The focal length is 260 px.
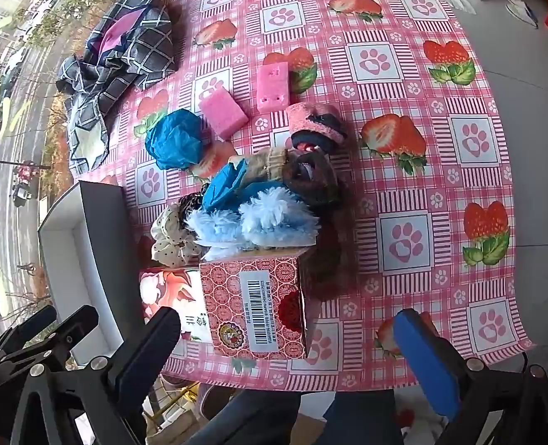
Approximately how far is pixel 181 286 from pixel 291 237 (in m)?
0.156

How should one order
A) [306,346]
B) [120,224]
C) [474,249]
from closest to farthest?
[306,346]
[474,249]
[120,224]

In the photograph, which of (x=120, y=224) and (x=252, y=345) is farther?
(x=120, y=224)

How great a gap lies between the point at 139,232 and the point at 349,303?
1.135 ft

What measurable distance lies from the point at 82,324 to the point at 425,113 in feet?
1.403

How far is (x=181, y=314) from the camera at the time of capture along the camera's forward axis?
0.291 m

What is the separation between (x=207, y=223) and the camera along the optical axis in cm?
25.8

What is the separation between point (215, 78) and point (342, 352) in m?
0.440

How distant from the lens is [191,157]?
32.4 centimetres

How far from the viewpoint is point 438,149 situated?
271 millimetres

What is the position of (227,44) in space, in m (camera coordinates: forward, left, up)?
(0.352, 0.082, 0.300)

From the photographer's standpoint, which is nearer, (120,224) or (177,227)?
(177,227)

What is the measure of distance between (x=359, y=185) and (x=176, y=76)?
1.176 feet

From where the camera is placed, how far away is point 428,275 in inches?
10.83

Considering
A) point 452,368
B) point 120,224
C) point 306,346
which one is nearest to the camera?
point 452,368

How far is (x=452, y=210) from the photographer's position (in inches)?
10.51

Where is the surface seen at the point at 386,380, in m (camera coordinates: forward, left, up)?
(0.238, -0.131, -0.185)

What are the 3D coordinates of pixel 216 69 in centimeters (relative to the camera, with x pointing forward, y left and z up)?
(35.4, 9.5, 24.7)

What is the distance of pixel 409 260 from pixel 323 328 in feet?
0.463

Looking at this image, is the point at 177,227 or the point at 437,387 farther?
the point at 177,227

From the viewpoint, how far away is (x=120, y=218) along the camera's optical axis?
1.233 ft

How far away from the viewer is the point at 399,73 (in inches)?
11.11

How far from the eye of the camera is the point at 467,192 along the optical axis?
0.851 feet
